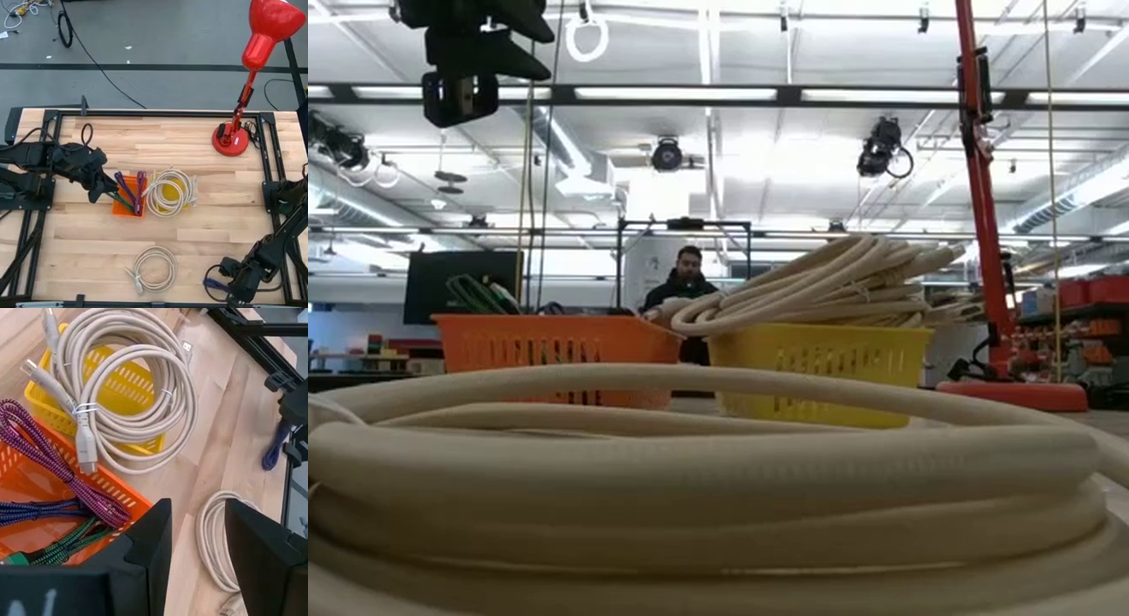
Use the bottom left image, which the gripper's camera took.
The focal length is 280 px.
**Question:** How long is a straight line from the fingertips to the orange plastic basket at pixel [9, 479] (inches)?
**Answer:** 9.5

